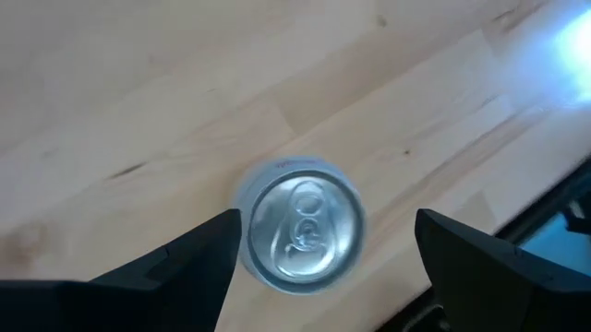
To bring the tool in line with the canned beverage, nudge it left.
